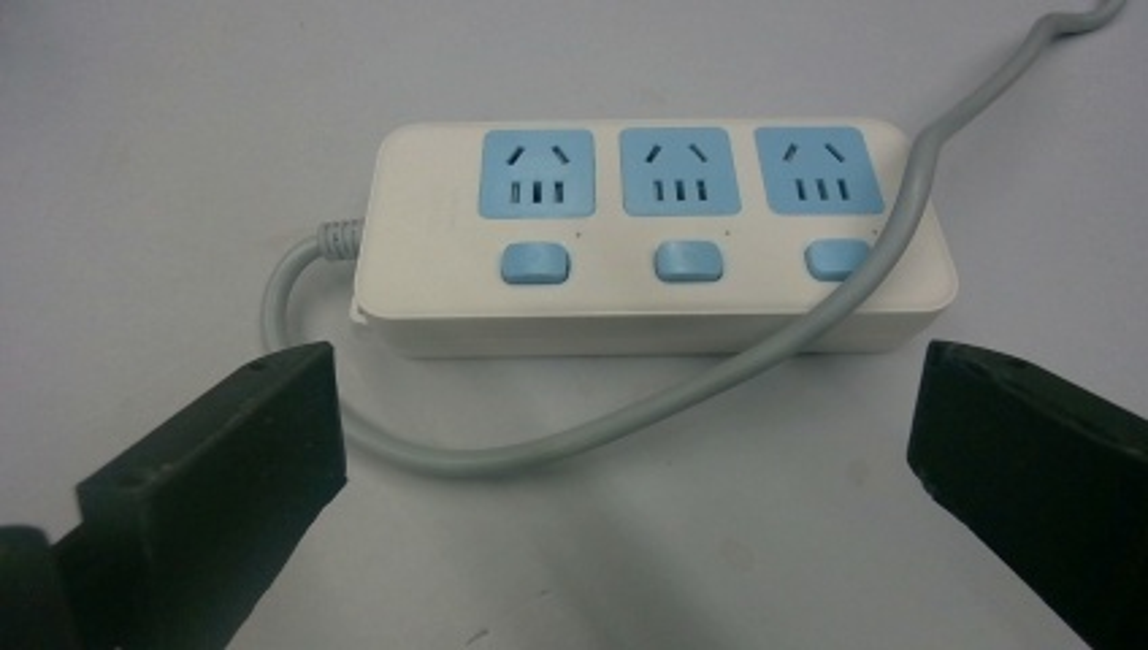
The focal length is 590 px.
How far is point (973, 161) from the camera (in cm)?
21.2
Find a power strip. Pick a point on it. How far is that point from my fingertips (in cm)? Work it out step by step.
Where the fingertips would meet: at (619, 369), depth ≈ 11.2 cm
Power strip: at (572, 236), depth ≈ 16.4 cm
Forward = object depth - fingertip depth = 16.4 - 11.2 = 5.2 cm
Right of the fingertips ≈ -0.9 cm
Down from the fingertips ≈ -3.3 cm
Total distance = √(forward² + right² + down²) = √(5.2² + (-0.9)² + (-3.3)²) = 6.2 cm
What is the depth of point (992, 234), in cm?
19.8
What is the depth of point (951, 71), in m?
0.233
